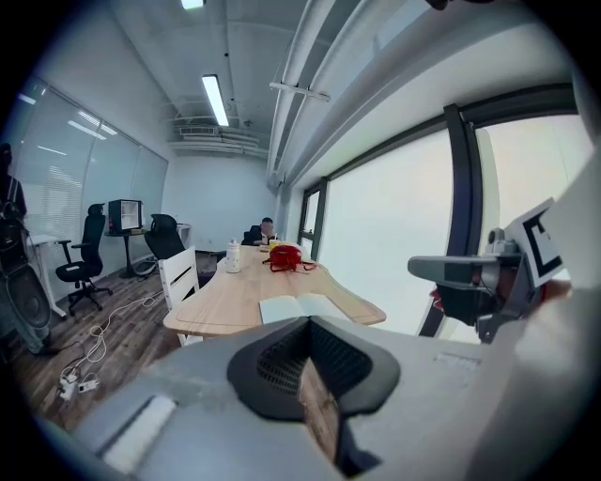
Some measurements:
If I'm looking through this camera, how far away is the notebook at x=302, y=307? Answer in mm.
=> In this image, the depth of the notebook at x=302, y=307 is roughly 501 millimeters.
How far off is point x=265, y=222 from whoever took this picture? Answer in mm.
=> The distance from the camera to point x=265, y=222 is 2132 millimeters.
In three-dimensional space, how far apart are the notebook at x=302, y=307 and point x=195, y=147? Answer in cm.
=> The distance separating the notebook at x=302, y=307 and point x=195, y=147 is roughly 419.5 centimeters.
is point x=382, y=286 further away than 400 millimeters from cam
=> yes
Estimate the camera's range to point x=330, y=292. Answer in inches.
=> The estimated depth of point x=330, y=292 from the camera is 26.6 inches.
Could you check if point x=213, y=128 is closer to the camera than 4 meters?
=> yes
